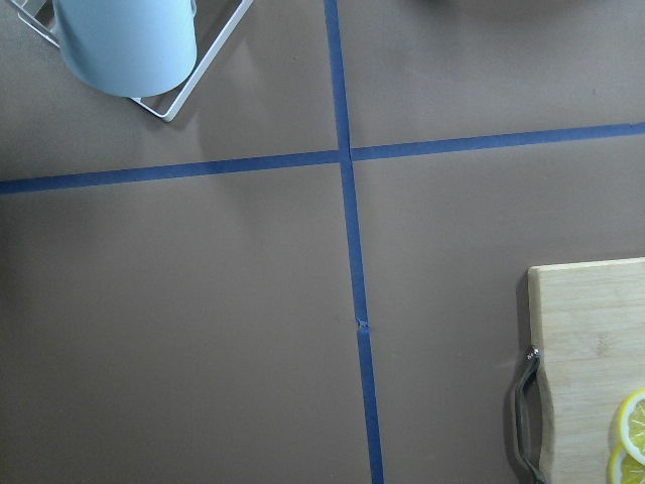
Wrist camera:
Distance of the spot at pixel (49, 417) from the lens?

35.4 centimetres

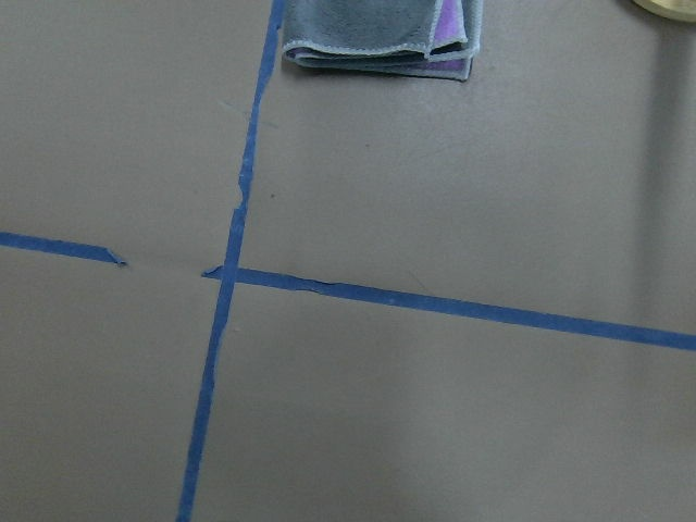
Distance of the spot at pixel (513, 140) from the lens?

34.0 centimetres

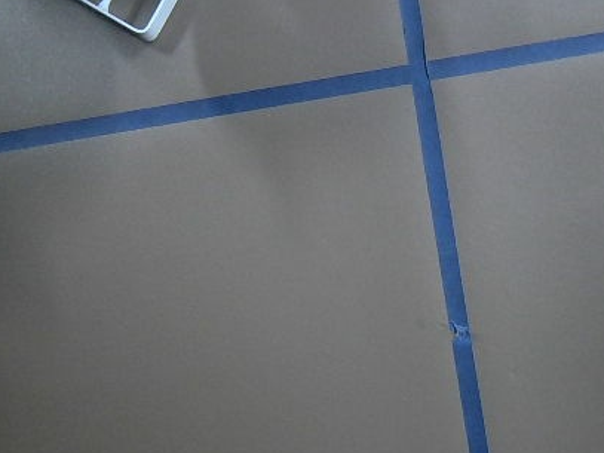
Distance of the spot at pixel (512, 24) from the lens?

35.0 centimetres

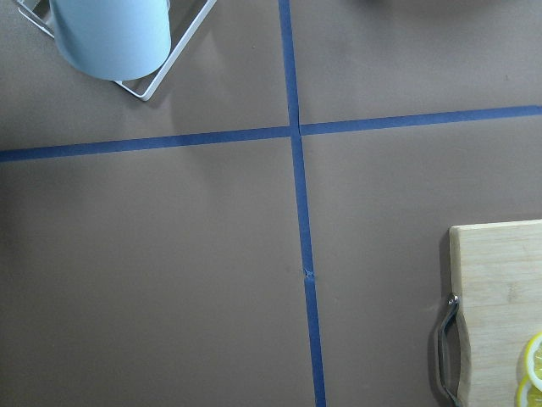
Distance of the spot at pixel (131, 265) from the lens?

35.4 centimetres

